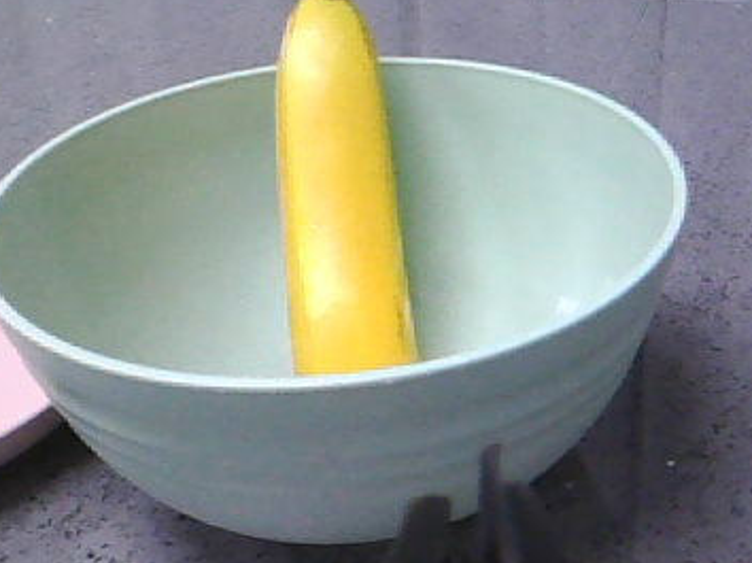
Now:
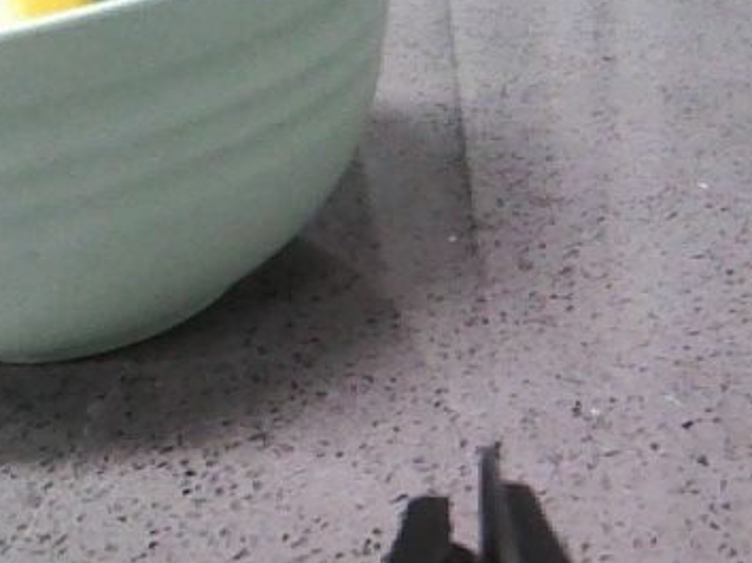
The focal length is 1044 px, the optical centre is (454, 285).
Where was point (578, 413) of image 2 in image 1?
out of view
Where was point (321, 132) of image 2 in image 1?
[591, 406]
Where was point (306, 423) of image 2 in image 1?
out of view
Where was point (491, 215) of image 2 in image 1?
[707, 443]
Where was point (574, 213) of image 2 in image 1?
out of view
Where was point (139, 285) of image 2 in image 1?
hidden
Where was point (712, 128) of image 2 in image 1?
out of view
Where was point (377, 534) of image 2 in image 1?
out of view
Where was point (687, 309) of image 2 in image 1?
out of view
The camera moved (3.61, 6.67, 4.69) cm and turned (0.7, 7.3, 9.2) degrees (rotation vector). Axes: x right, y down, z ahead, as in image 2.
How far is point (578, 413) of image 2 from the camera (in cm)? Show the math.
In image 1: out of view, so can't triangulate
Estimated depth ≈ 22.8 cm
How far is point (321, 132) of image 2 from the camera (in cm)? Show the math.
In image 1: (591, 406)
Lens distortion: small
With the camera's turn undone = (591, 406) rotated by (-0.7, -7.3, -9.2) degrees = (476, 405)
Parallax in y = 405 - 132 = 273 px
Pixels from centre = 405 - 285 = 120 px
Depth = (focal length × move down - pixels from centre × move ahead) / parallax = (1044 × 6.67 - 120 × 4.69) / 273 = (6963.48 - 562.8) / 273 = 6400.68 / 273 = 23.4 cm
